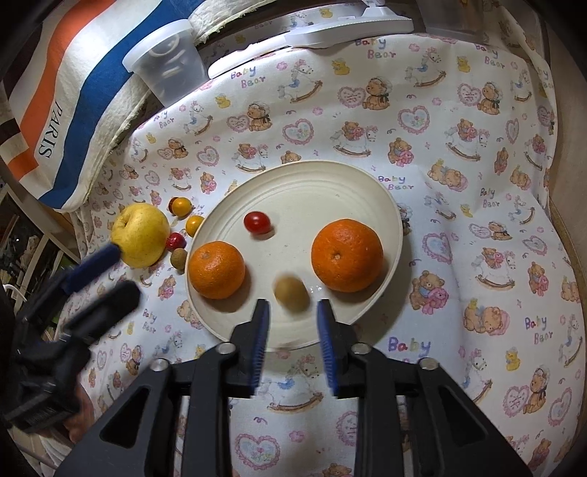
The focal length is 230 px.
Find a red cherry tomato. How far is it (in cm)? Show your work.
Position in the image: (257, 222)
Edge pixels: (253, 211), (261, 235)
Apparent size = √((261 - 253)² + (235 - 211)²) = 25 px
Actual size ≈ 2.5 cm
Depth = focal length × actual size / apparent size = 230 × 2.5 / 25 = 23.0 cm
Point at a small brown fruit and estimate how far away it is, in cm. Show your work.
Position in the image: (291, 293)
Edge pixels: (276, 278), (307, 309)
Apparent size = √((307 - 276)² + (309 - 278)²) = 44 px
Actual size ≈ 3.2 cm
Depth = focal length × actual size / apparent size = 230 × 3.2 / 44 = 16.7 cm
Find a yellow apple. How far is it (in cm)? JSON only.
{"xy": [141, 235], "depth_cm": 22.7}
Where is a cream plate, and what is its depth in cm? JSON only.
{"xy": [304, 172], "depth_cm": 23.8}
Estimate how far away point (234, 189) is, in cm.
24.6
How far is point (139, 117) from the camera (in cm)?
24.4
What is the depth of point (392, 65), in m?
0.147
